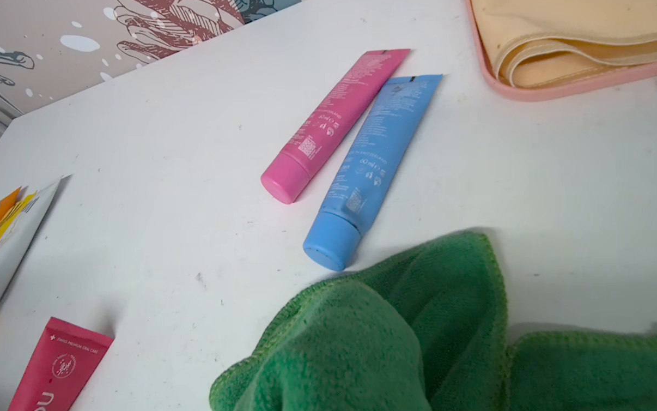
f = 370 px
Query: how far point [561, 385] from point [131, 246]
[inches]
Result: The distance is about 12.3 in.
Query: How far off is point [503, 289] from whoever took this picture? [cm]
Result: It's about 17.7 cm away.
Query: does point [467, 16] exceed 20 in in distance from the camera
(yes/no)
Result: No
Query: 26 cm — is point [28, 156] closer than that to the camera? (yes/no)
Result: No
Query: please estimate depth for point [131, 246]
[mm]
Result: That's 315 mm.
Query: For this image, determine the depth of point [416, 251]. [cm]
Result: 20.5 cm or so.
